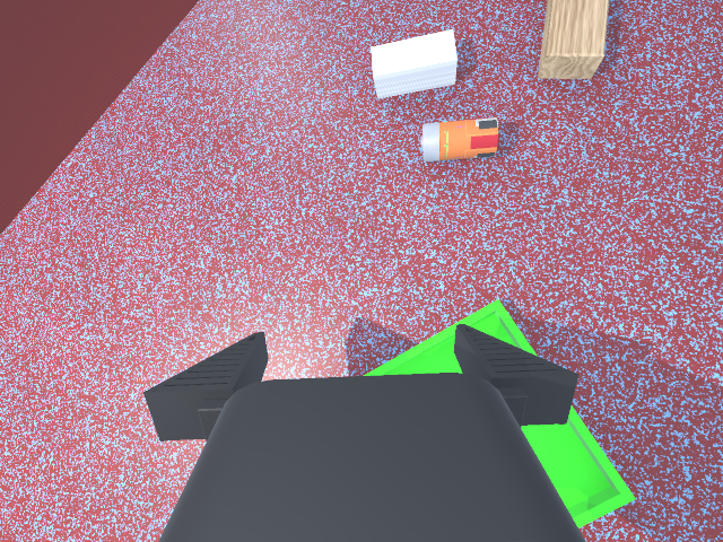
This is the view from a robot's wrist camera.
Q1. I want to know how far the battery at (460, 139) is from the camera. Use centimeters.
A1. 23.0 cm

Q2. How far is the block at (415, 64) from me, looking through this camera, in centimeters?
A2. 25.1 cm

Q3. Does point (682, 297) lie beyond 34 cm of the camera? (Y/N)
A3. N

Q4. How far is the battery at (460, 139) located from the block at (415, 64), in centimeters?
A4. 7.3 cm

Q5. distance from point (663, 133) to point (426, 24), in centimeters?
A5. 19.8 cm

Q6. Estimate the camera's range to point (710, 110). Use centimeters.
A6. 22.4 cm

